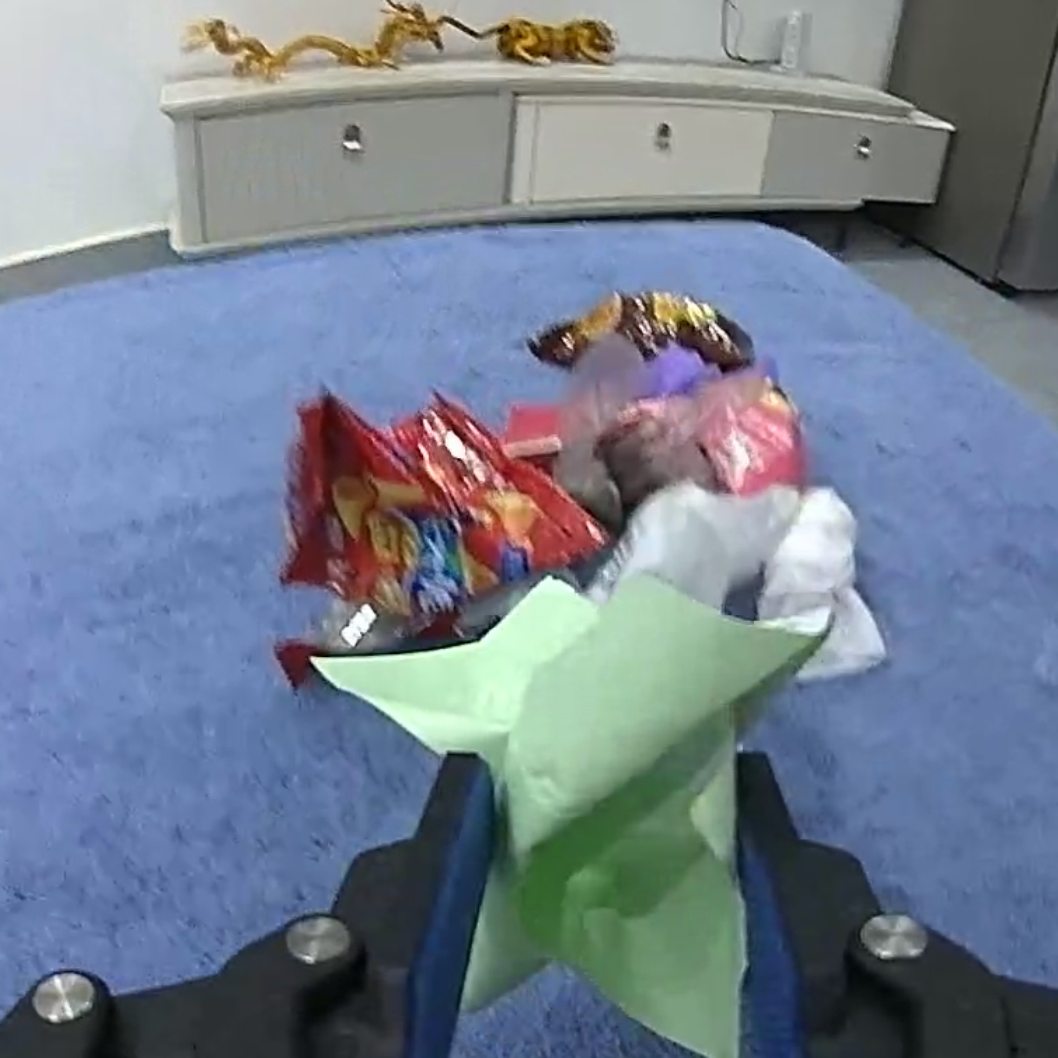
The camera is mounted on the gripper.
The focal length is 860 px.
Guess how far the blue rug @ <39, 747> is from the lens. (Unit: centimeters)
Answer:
Roughly 20.9 cm
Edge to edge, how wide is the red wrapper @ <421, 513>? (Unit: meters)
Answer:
Roughly 0.082 m
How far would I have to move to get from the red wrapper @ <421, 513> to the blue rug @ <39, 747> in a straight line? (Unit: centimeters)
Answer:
Roughly 13.7 cm
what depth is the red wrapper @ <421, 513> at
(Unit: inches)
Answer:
Roughly 8.7 in
